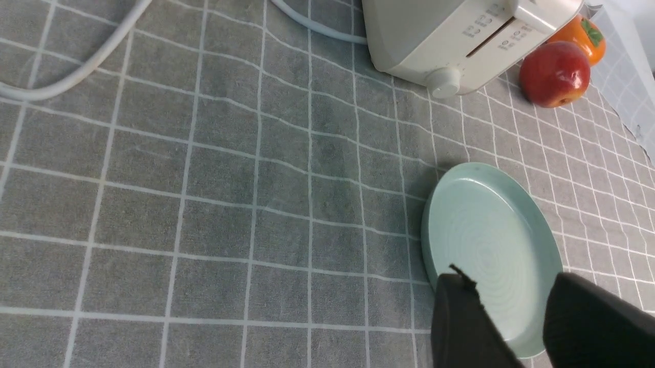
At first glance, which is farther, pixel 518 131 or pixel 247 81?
pixel 518 131

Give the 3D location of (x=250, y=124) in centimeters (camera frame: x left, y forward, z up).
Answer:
(6.0, 34.6, 4.9)

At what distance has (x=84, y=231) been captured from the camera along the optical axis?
0.838 feet

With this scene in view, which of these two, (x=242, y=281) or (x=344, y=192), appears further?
(x=344, y=192)

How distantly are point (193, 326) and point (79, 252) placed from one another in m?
0.076

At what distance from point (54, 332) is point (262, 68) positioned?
0.235 metres

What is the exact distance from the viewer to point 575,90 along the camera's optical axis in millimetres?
568

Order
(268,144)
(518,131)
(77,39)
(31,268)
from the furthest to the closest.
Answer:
(518,131) > (268,144) > (77,39) > (31,268)

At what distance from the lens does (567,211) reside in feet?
2.027

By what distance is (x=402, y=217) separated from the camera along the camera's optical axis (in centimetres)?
41.6

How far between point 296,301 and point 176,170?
12.0 cm

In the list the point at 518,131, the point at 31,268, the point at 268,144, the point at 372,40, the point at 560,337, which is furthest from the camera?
the point at 518,131

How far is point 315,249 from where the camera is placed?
0.347 metres

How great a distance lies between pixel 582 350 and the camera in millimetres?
98

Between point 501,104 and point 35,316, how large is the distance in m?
0.552

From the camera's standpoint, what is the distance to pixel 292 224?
1.119 ft

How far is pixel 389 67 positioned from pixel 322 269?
197mm

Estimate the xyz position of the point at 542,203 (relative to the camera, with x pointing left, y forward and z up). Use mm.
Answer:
(-266, 584, -17)

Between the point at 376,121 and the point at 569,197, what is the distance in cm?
35.4

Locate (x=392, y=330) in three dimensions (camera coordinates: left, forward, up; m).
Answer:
(-0.049, 0.368, -0.112)

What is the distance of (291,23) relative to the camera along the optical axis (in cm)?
41.1

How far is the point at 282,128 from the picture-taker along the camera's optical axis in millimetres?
365
